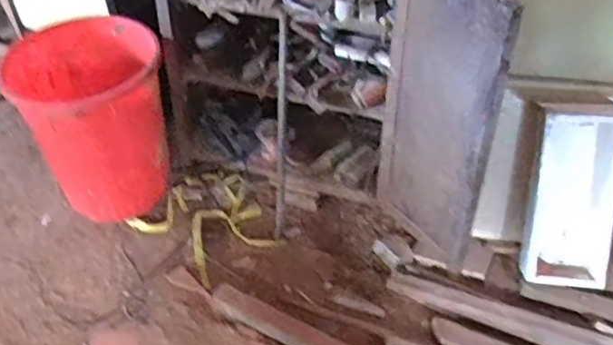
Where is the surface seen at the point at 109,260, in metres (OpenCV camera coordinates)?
(-0.637, 0.282, 1.915)

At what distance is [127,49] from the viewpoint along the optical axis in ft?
6.388

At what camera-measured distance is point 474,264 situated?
73.49 inches

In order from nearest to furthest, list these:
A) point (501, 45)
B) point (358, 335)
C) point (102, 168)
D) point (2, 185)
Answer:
point (501, 45) → point (358, 335) → point (102, 168) → point (2, 185)

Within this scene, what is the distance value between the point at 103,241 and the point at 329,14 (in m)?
1.037

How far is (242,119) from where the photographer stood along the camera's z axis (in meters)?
2.022

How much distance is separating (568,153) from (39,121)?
1508 millimetres

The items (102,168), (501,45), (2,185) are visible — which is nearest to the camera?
(501,45)

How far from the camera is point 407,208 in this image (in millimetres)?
1831

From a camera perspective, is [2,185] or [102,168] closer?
[102,168]

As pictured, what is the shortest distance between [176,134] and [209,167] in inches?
6.38

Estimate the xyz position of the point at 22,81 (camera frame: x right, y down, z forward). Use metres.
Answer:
(-0.827, -0.264, 1.724)

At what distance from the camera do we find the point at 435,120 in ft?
5.062

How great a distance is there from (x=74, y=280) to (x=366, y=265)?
3.005 feet

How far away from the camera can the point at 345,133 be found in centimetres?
192.1

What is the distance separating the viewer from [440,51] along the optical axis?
1.514 metres

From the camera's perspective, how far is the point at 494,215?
1868 mm

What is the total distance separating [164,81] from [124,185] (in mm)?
372

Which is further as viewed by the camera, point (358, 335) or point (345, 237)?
point (345, 237)

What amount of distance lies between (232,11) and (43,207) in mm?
988

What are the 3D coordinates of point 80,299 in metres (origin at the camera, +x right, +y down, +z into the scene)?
(-0.687, 0.384, 1.796)

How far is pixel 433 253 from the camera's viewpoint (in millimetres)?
1874
